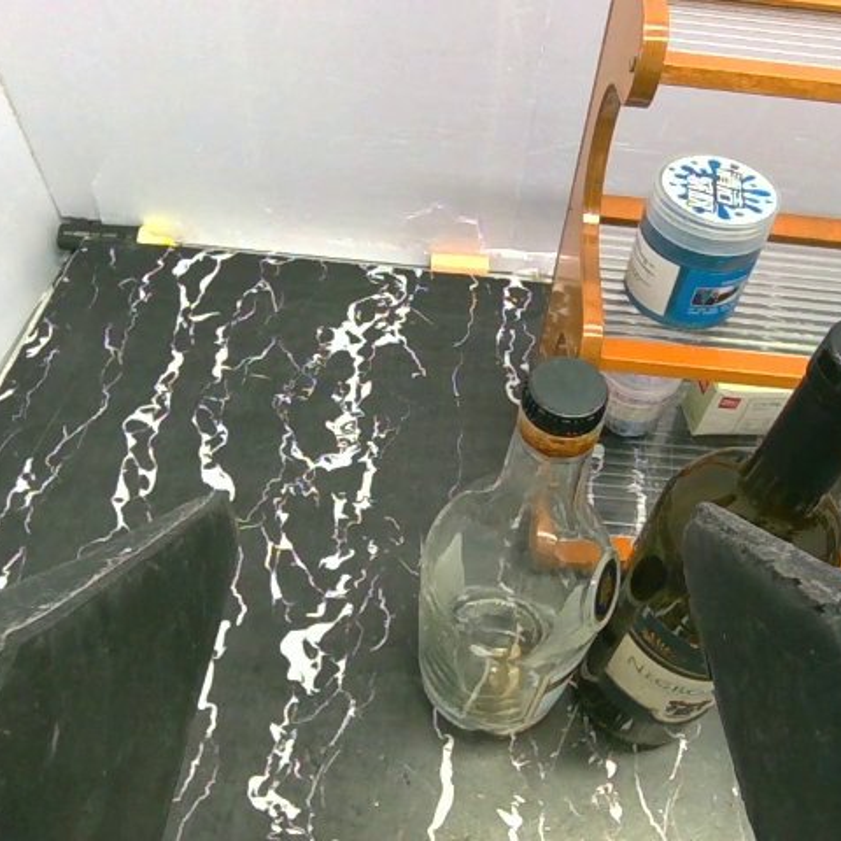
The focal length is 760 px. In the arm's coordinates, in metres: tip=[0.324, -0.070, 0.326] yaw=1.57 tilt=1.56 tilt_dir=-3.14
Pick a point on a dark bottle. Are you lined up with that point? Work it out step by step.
Dark bottle: pixel (771, 508)
Going straight down, the gripper lands at: (409, 838)
Offset right in the image ≈ 0.119 m
Offset up in the image ≈ 0.066 m
Image right, in the arm's axes = (cos(yaw), sin(yaw)) = (cos(1.57), sin(1.57)) = (0.001, 1.000)
Image up, in the arm's axes = (-sin(yaw), cos(yaw)) = (-1.000, 0.001)
Move = offset right * image right + offset up * image up = 0.119 * (0.001, 1.000) + 0.066 * (-1.000, 0.001) = (-0.066, 0.119) m
Goal = tip + move = (0.324, -0.070) + (-0.066, 0.119) = (0.258, 0.049) m
Length of the move = sqrt((-0.066)^2 + 0.119^2) = 0.136 m
Lined up (within 0.02 m)? 0.136 >= 0.02, so no
